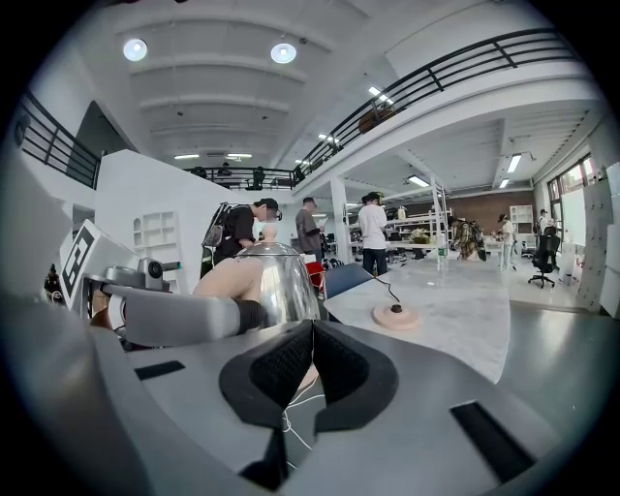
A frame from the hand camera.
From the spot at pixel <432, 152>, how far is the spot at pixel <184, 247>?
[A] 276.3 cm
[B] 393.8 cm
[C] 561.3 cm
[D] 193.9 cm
[C] 561.3 cm
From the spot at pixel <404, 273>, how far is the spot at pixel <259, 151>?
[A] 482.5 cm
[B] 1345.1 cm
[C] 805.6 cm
[C] 805.6 cm
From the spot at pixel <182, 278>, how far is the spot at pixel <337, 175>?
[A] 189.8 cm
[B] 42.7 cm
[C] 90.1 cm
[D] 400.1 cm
[D] 400.1 cm
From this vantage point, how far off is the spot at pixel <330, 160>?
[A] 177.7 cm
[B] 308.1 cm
[B] 308.1 cm
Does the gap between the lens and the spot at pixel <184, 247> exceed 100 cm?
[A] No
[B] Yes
[B] Yes
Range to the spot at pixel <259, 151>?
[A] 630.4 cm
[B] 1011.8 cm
[A] 630.4 cm
